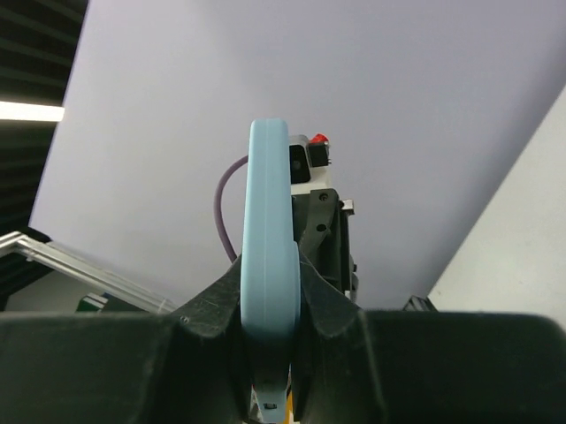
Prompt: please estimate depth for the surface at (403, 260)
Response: 806mm

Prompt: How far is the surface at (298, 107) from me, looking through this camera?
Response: 732mm

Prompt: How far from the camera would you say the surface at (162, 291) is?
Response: 853mm

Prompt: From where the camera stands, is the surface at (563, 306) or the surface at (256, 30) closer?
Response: The surface at (563, 306)

